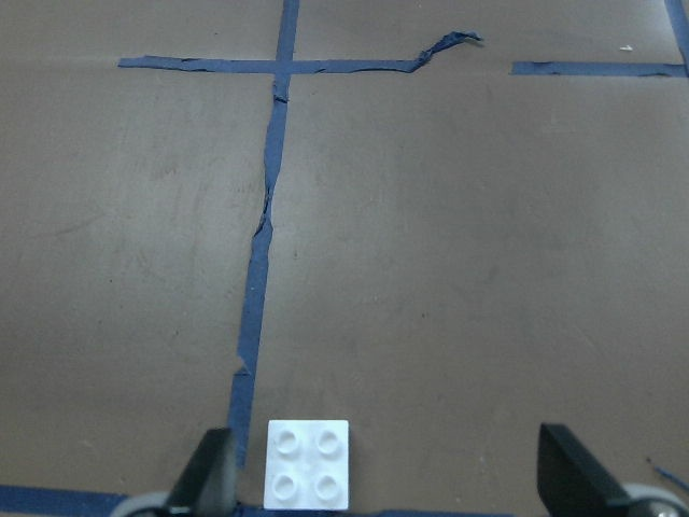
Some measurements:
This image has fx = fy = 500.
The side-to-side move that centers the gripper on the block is 0.03 metres to the left.
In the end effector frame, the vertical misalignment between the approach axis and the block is 0.02 metres down.
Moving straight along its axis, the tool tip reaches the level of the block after 0.03 metres.
